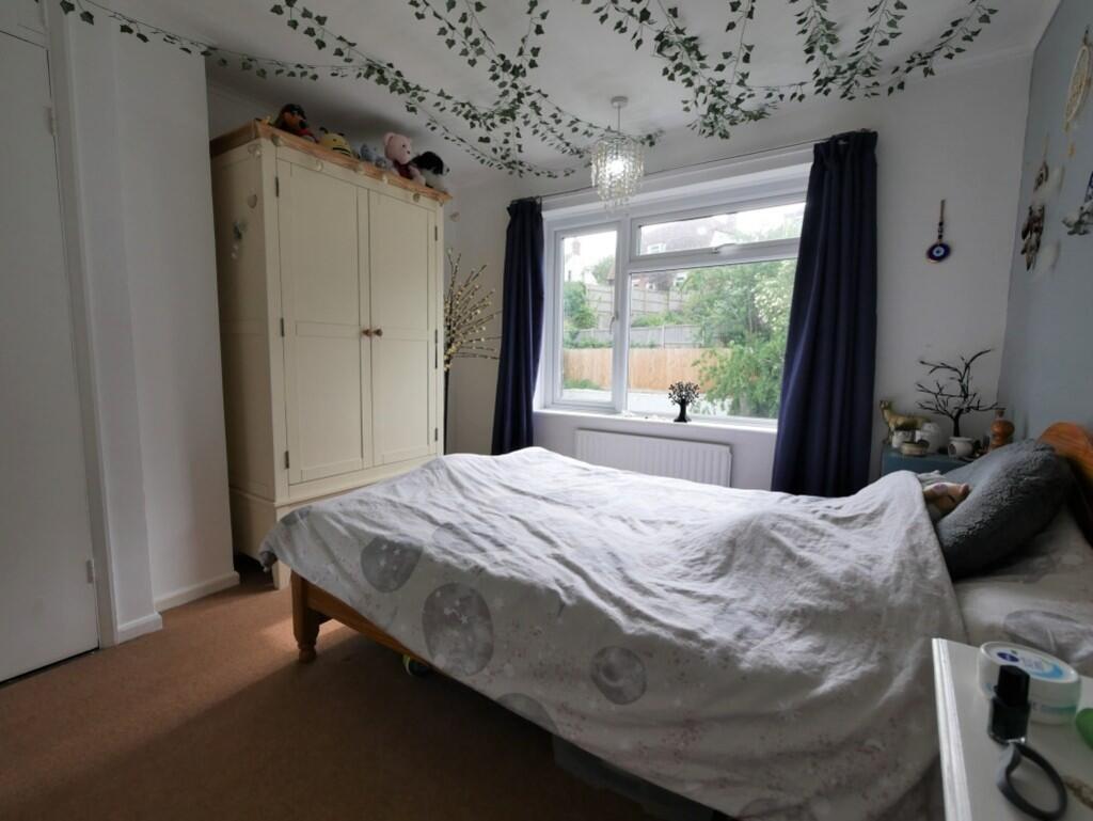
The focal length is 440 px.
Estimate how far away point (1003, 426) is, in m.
1.644
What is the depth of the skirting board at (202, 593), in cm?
190.5
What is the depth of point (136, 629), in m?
1.624
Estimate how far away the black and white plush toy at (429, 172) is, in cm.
259.8
